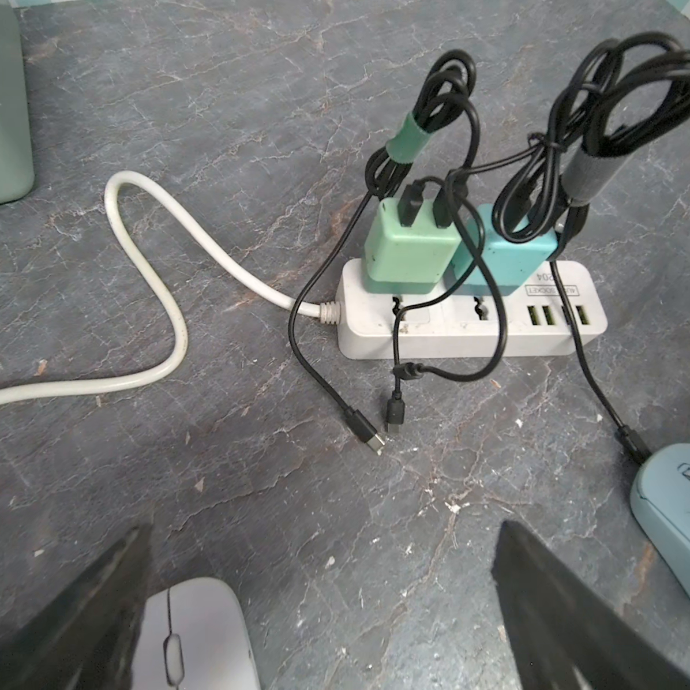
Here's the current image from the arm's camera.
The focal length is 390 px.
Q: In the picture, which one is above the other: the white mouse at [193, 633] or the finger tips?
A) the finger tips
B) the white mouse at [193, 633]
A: A)
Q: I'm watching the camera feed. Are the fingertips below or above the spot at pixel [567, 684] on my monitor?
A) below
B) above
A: B)
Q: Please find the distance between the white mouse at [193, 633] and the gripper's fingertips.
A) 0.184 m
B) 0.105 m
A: B)
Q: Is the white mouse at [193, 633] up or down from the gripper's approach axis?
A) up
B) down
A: B)
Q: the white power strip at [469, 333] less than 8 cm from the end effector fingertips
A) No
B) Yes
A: A)
